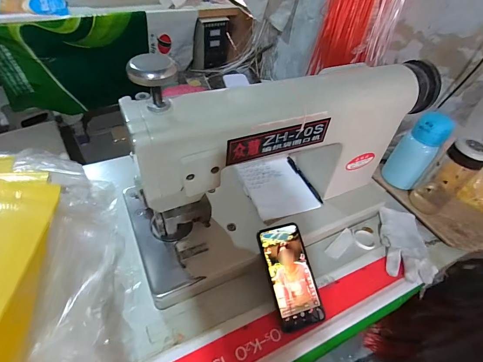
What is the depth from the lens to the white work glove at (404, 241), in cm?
57.9
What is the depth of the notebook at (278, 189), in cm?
59.6
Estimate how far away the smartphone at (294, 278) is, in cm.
47.9
